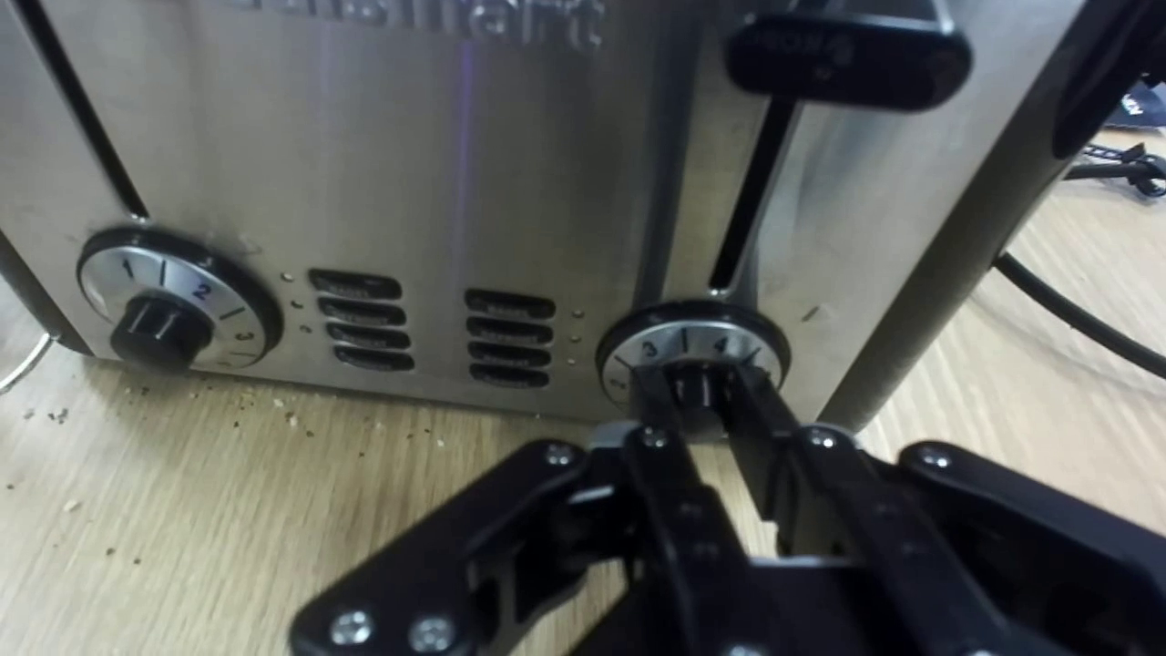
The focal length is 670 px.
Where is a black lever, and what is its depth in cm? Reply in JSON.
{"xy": [848, 63], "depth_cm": 8.8}
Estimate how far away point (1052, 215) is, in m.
0.314
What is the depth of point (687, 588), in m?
0.080
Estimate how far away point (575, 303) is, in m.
0.166
